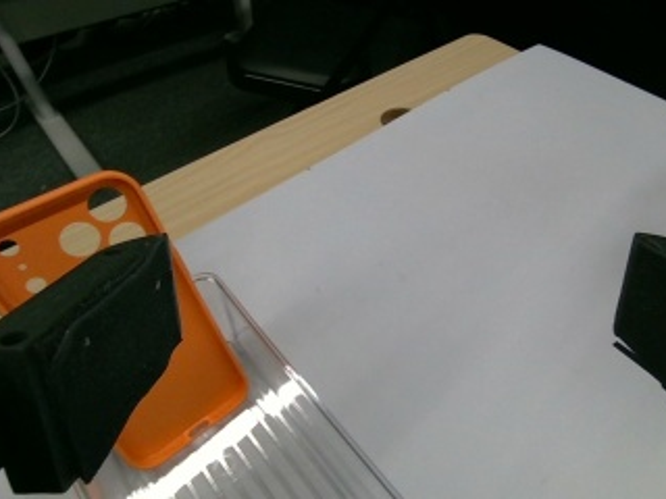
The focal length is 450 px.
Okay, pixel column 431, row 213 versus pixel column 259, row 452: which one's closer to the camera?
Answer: pixel column 259, row 452
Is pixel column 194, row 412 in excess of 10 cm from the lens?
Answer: yes
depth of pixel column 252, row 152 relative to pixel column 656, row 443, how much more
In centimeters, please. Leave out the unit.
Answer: 20
